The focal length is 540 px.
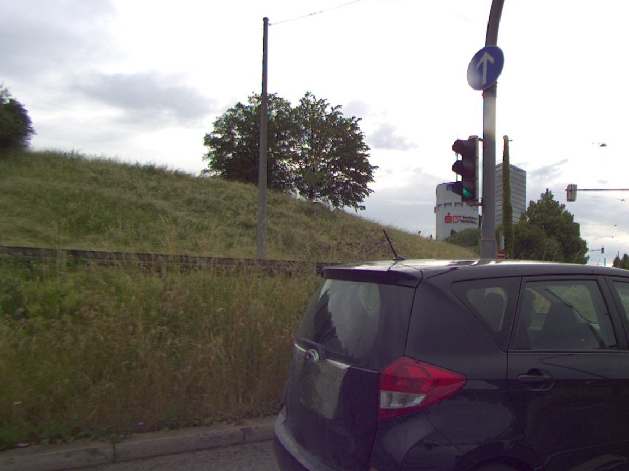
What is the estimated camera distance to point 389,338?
2.44m

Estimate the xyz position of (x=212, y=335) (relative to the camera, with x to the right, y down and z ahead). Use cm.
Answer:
(-115, 110, 626)

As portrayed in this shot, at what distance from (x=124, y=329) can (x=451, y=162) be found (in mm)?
4395

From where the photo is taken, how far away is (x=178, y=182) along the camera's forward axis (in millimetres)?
33761

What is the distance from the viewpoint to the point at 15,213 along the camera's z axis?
74.8ft

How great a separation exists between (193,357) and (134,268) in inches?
114

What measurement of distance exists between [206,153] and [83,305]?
4398 cm

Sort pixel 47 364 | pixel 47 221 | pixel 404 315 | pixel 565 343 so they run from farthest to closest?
pixel 47 221, pixel 47 364, pixel 565 343, pixel 404 315

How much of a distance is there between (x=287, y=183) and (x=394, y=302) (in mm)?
45588

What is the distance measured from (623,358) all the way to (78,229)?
23.7 metres

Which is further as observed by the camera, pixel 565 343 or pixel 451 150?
pixel 451 150

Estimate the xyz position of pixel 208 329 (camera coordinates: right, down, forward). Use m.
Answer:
(-1.21, 1.06, 6.36)

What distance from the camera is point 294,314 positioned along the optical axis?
3361mm

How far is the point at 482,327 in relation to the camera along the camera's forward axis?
366cm

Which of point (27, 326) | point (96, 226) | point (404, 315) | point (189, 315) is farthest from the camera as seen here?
point (96, 226)

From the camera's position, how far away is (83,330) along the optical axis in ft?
17.7

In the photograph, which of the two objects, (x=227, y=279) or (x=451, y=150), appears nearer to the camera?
(x=451, y=150)

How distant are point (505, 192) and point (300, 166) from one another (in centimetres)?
1638

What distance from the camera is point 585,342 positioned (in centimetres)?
278

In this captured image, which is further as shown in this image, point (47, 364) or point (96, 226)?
point (96, 226)

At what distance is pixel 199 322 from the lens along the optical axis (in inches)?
231

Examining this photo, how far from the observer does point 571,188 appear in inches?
1203

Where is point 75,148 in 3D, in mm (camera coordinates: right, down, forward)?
(-14133, -4902, 34366)
